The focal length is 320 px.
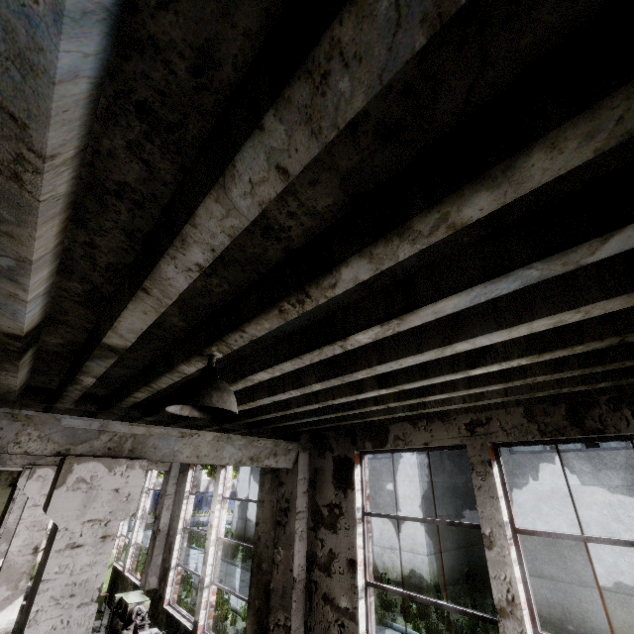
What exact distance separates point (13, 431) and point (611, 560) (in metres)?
14.2

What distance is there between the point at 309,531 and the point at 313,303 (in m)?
4.85

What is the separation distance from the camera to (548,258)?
116cm

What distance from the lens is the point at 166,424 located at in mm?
5242

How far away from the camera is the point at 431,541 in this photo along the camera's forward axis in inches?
523

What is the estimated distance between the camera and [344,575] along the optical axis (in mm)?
4258

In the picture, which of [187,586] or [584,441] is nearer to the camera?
[584,441]

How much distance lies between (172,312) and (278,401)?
2248 millimetres

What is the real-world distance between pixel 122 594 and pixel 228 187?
919 cm

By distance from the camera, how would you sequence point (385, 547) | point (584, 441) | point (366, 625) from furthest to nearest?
point (385, 547)
point (366, 625)
point (584, 441)

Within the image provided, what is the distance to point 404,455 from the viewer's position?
49.1 feet

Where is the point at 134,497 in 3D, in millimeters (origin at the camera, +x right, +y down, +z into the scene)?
(-2113, 2090, 3664)

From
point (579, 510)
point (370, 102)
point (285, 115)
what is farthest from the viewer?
point (579, 510)

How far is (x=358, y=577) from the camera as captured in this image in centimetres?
411

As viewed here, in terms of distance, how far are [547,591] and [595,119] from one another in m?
14.4

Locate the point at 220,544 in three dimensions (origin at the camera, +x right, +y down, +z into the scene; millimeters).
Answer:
(-2151, 5062, 7059)

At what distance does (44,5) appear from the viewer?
1.86 ft

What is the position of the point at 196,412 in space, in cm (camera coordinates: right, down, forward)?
(-81, 65, 214)

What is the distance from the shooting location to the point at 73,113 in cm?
81

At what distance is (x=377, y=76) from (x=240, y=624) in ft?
43.7

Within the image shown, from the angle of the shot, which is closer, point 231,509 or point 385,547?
point 385,547

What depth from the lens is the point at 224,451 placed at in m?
4.59

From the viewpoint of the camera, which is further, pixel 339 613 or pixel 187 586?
pixel 187 586
